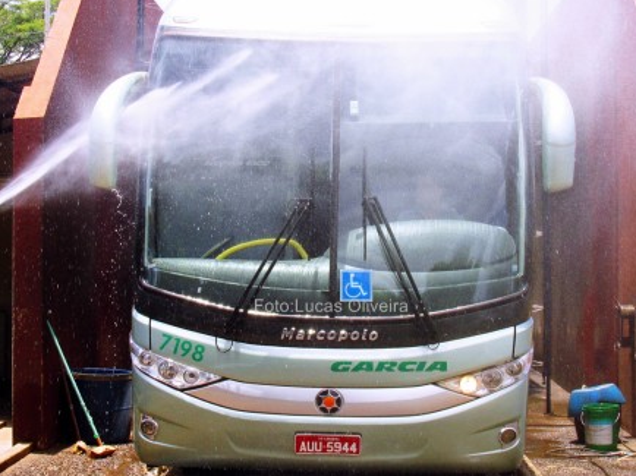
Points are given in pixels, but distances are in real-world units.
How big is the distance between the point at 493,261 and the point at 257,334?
1535mm

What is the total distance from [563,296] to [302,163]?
6.48 m

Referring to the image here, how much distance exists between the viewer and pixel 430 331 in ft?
20.8

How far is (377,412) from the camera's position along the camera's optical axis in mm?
6300

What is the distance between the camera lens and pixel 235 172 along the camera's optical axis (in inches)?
266

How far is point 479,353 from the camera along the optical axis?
6401mm

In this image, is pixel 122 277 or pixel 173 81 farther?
pixel 122 277

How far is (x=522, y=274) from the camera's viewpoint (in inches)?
265

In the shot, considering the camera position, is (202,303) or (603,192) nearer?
(202,303)

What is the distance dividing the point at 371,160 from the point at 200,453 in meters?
2.08

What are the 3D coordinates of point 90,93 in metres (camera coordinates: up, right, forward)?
(1.34, -2.11, 9.69)

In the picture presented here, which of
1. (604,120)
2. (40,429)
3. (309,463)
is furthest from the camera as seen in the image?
(604,120)

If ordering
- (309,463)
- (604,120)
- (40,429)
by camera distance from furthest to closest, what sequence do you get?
(604,120) > (40,429) > (309,463)

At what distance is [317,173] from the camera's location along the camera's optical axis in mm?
6609

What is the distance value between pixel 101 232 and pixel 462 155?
457cm

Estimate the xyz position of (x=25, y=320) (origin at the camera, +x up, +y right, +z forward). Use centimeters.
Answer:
(-65, -230, 831)

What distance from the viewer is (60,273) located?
8.81 m

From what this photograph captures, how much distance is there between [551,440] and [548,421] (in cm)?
93

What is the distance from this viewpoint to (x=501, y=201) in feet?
22.1

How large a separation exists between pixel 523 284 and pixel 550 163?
789 mm

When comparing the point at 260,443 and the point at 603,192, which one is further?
the point at 603,192

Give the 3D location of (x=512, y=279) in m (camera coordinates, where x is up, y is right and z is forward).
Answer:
(-0.26, 1.21, 6.65)

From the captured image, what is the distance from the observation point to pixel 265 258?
6366mm
